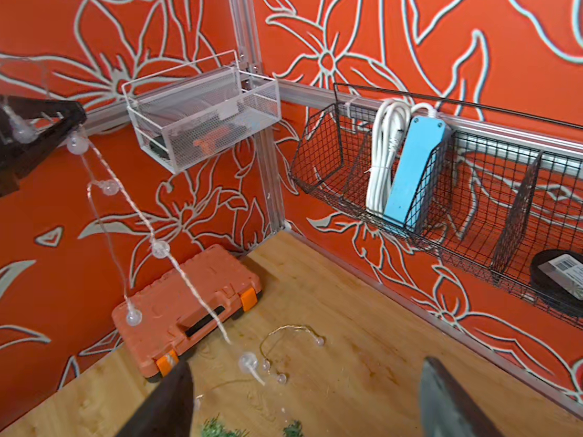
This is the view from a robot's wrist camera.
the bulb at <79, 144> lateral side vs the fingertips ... Left
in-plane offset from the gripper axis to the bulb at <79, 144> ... Left: 0.225 metres / down: 0.039 metres
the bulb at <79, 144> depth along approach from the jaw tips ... 0.256 metres
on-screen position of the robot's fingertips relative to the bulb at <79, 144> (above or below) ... Below
